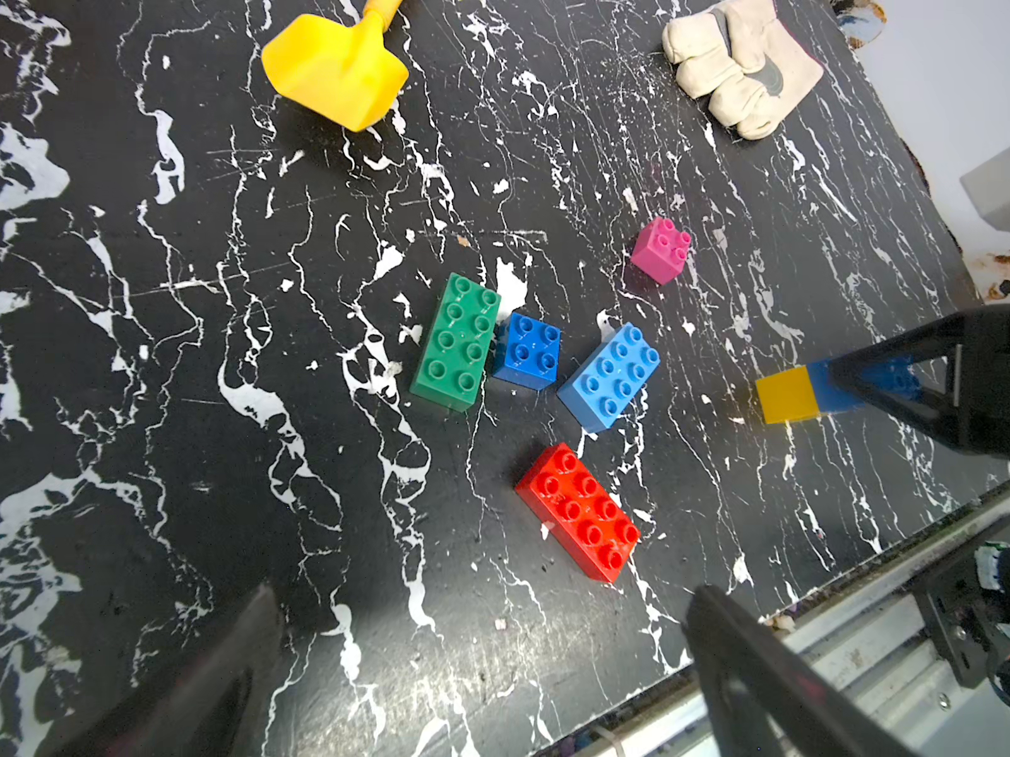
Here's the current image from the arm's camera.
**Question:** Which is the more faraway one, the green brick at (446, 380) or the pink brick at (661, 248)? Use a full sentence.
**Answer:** Between the green brick at (446, 380) and the pink brick at (661, 248), the more distant from the lens is the pink brick.

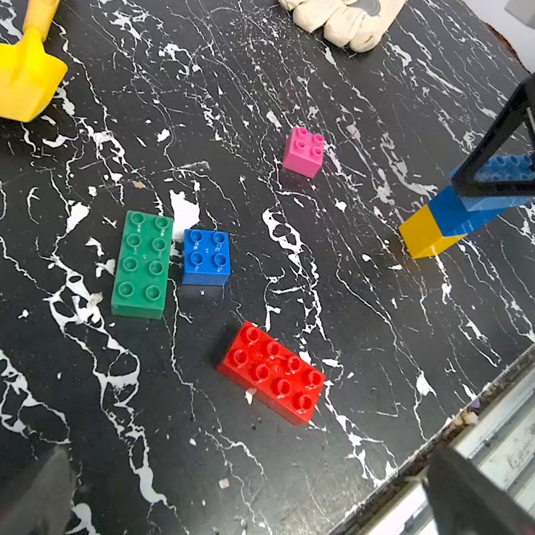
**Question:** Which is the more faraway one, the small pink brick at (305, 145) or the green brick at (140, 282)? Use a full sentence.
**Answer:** Between the small pink brick at (305, 145) and the green brick at (140, 282), the more distant from the lens is the small pink brick.

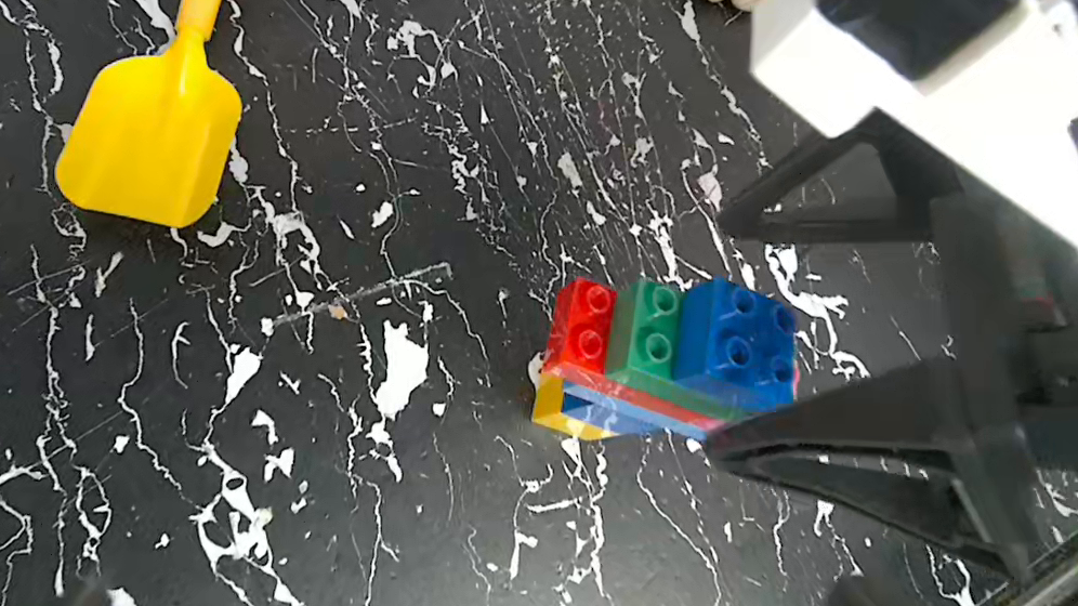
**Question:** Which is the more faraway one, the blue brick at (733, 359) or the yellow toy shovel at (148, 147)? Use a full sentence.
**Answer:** Between the blue brick at (733, 359) and the yellow toy shovel at (148, 147), the more distant from the lens is the yellow toy shovel.

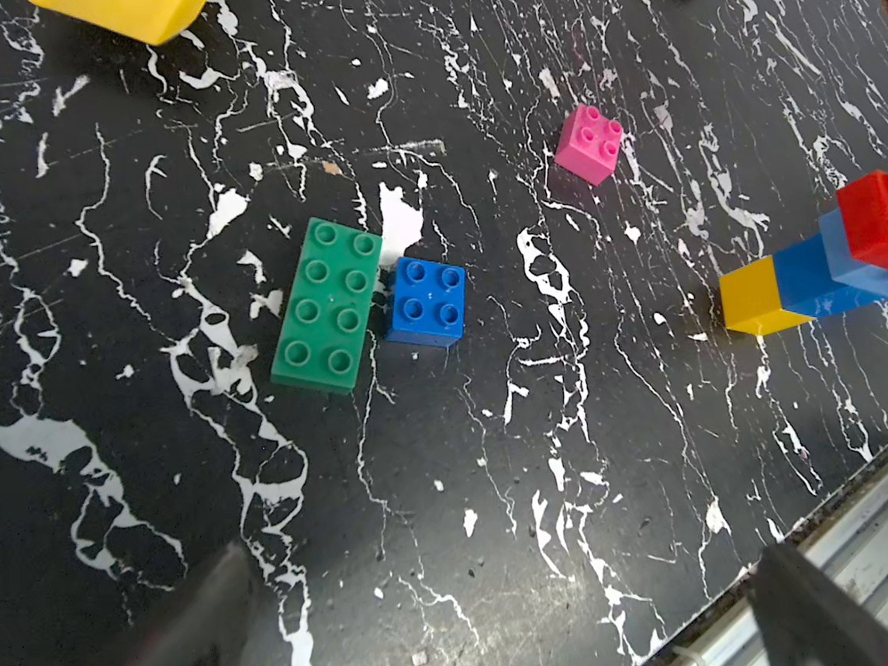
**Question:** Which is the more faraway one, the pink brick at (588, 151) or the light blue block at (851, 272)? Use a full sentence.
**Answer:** Between the pink brick at (588, 151) and the light blue block at (851, 272), the more distant from the lens is the pink brick.

